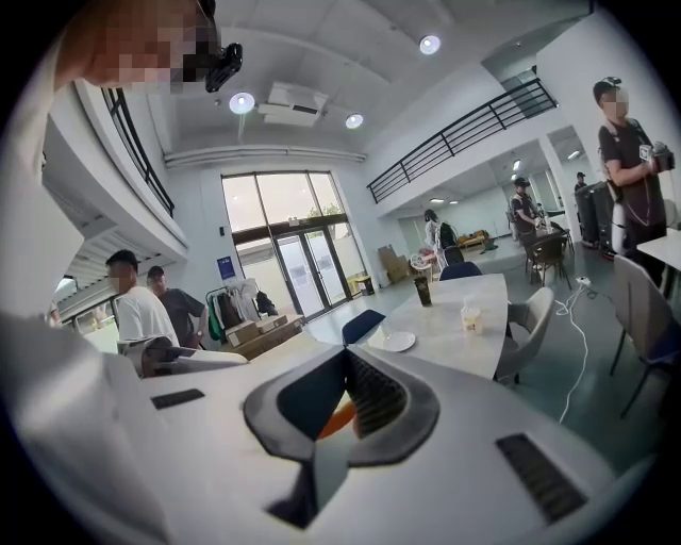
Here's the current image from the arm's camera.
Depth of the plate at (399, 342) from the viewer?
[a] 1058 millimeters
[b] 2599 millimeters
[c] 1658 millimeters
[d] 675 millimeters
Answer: [d]
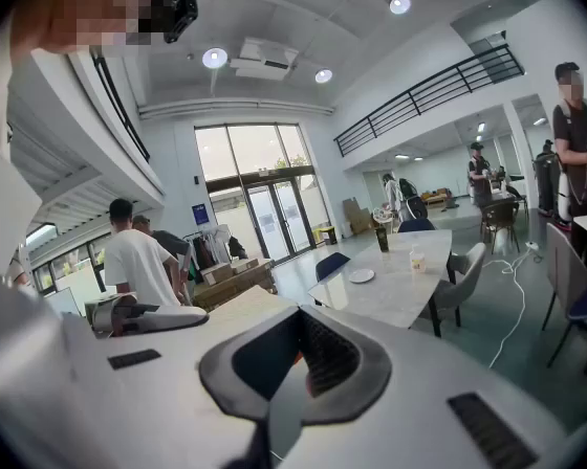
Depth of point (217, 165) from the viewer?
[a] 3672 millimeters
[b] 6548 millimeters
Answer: [a]
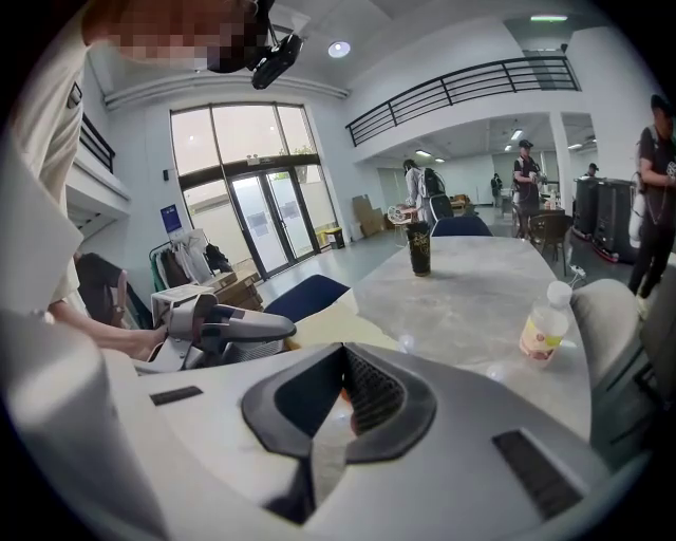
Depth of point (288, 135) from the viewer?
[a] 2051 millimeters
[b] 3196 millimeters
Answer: [b]
